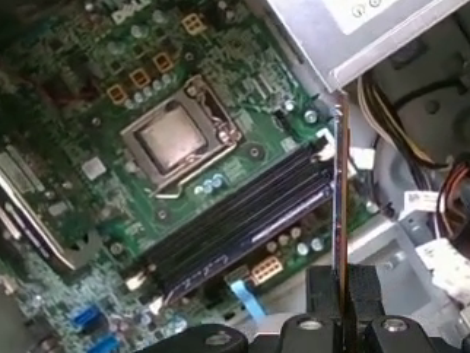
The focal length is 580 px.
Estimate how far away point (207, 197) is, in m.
0.38
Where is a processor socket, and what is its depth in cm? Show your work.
Pixel: (189, 132)
Endpoints: (137, 165), (223, 106)
Span in pixels = sqrt((223 - 137)**2 + (165 - 106)**2) = 104 px
Physical span ~ 6.8 cm
Distance = focal length * physical span / span in pixels = 580 * 6.8 / 104 = 37.9 cm
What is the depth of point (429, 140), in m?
0.39
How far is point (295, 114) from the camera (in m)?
0.38
